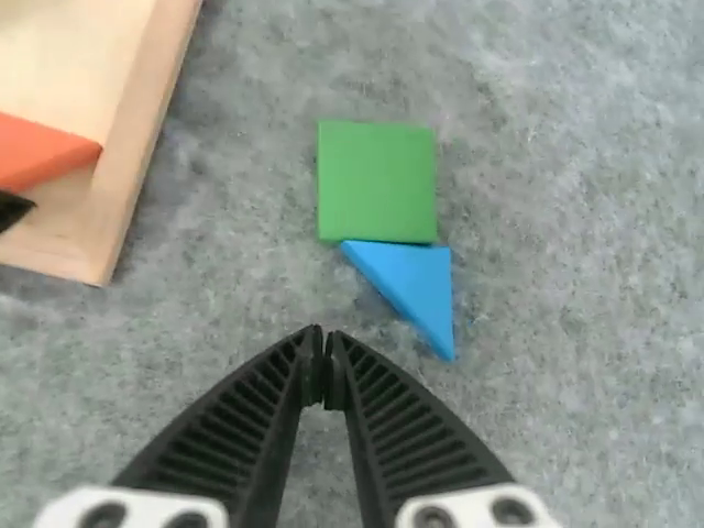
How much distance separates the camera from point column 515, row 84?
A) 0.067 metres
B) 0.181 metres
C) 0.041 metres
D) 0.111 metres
B)
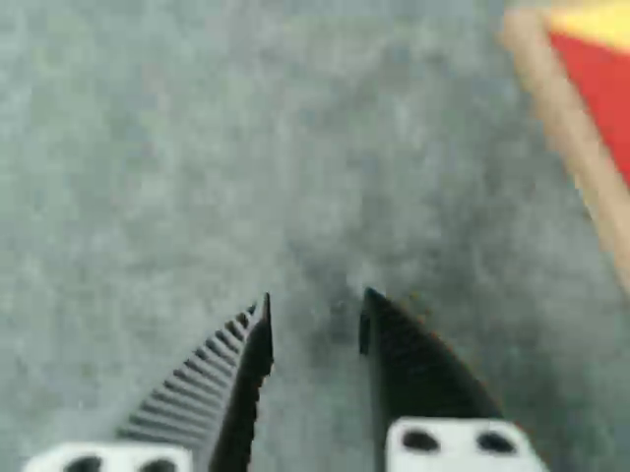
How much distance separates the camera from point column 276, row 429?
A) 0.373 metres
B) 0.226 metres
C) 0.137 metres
C)
